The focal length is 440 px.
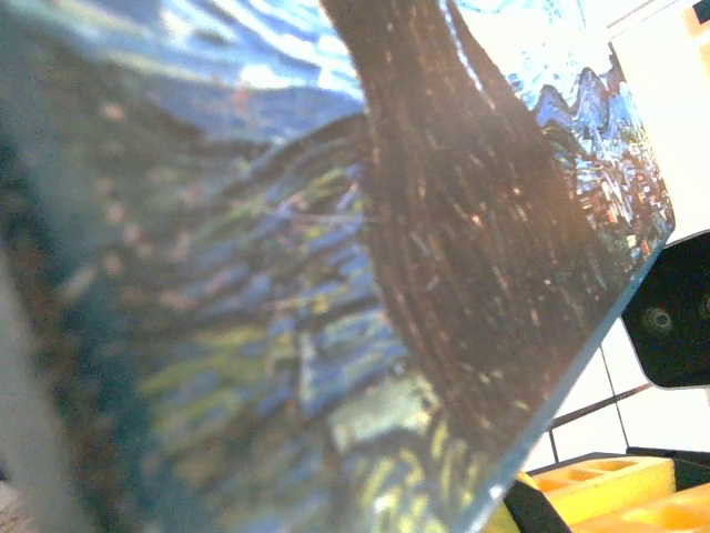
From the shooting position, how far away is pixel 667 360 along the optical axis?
0.130m

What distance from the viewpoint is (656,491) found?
98mm

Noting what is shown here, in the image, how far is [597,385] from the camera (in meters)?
0.254

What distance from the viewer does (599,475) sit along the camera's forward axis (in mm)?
104

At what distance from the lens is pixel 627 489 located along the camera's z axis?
0.096 metres

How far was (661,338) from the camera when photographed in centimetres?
13.0

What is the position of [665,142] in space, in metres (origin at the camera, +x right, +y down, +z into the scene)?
(0.459, -0.186, 0.638)

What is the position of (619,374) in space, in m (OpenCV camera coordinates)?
(0.177, 0.070, 0.288)

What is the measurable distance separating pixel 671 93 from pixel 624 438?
606 mm

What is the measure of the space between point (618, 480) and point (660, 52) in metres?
0.783

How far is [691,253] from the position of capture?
0.418 feet

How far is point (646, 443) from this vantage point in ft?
0.936

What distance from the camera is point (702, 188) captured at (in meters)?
0.602

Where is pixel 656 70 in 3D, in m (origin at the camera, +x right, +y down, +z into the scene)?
(0.458, -0.300, 0.656)

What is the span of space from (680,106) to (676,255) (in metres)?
0.669
